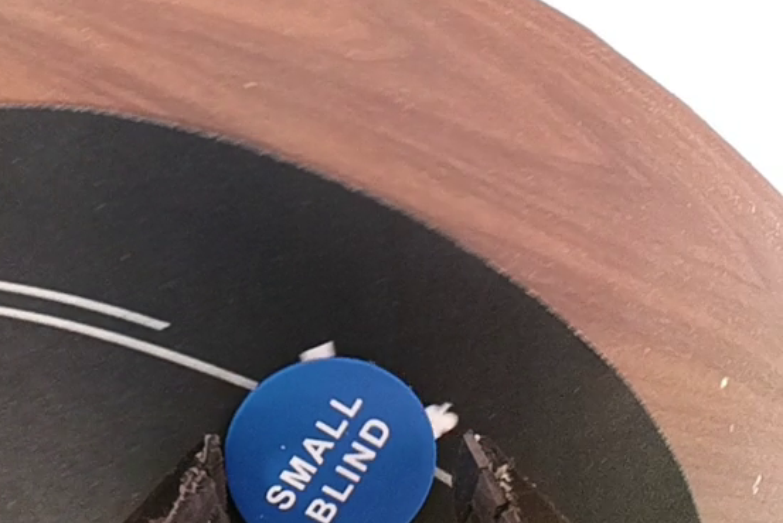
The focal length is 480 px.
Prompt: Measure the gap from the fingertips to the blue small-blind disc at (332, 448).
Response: I estimate 0.6 centimeters.

